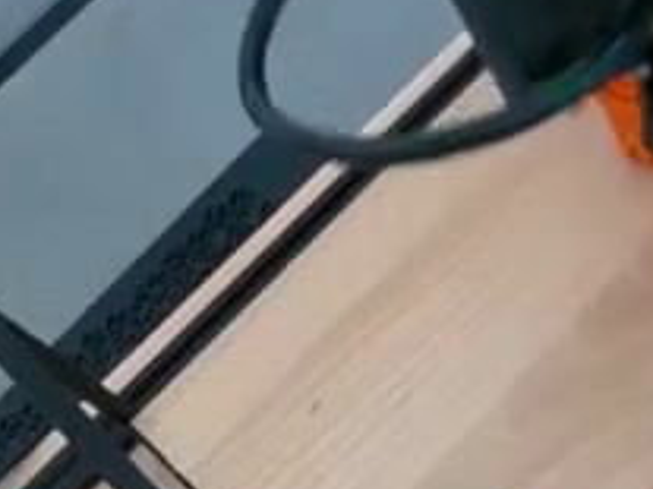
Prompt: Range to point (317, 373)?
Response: 48 centimeters

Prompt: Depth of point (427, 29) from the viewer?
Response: 180 centimeters

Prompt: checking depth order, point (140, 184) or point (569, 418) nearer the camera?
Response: point (569, 418)

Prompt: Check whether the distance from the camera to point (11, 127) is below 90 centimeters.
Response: no

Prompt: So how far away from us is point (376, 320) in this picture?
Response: 48 centimeters

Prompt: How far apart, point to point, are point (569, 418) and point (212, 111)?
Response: 146 centimeters

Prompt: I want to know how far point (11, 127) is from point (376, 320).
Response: 163 centimeters

